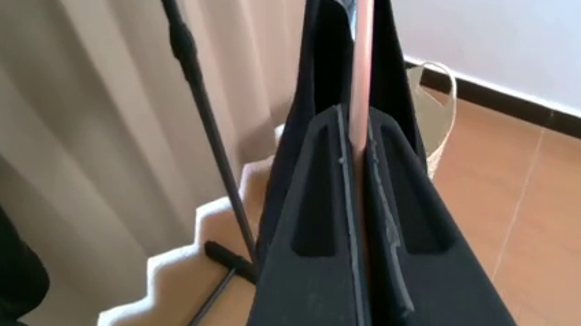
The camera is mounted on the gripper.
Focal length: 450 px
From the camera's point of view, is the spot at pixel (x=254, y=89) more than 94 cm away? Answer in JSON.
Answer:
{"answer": true}
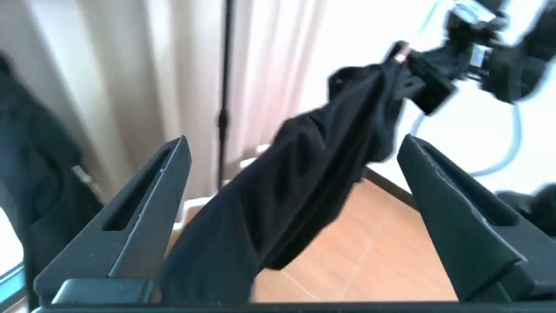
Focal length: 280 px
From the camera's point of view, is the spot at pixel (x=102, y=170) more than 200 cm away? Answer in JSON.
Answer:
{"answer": false}
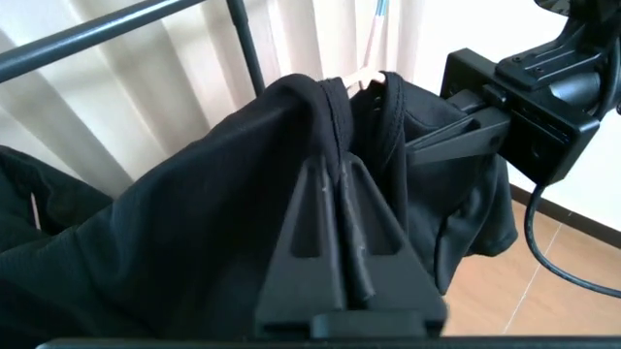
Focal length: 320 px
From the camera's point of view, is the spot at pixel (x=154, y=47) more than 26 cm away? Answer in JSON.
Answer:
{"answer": true}
